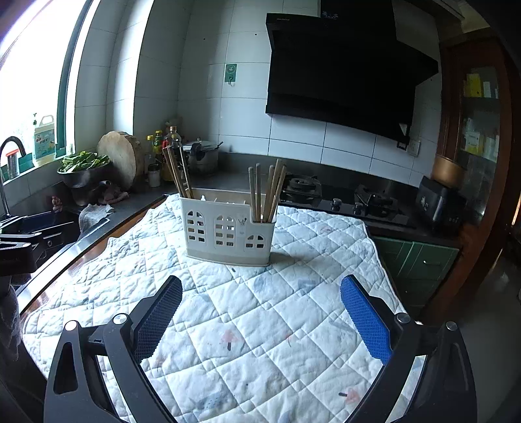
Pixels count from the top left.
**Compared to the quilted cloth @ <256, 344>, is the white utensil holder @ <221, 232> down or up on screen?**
Up.

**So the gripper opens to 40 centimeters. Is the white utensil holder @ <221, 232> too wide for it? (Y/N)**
N.

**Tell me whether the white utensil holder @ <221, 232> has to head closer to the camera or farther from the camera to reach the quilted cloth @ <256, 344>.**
Closer.

